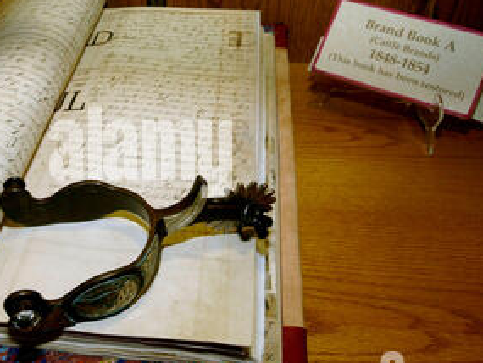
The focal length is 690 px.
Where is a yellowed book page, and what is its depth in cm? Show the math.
Position in the image: (153, 151)
Endpoints: (102, 331), (194, 12)
Apparent size = √((194 − 102)² + (331 − 12)²) = 332 px
True size ≈ 24.0 cm
Depth = focal length × true size ÷ apparent size = 690 × 24.0 ÷ 332 = 49.9 cm
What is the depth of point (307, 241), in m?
0.48
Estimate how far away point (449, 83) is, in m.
0.54
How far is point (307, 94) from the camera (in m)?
0.63
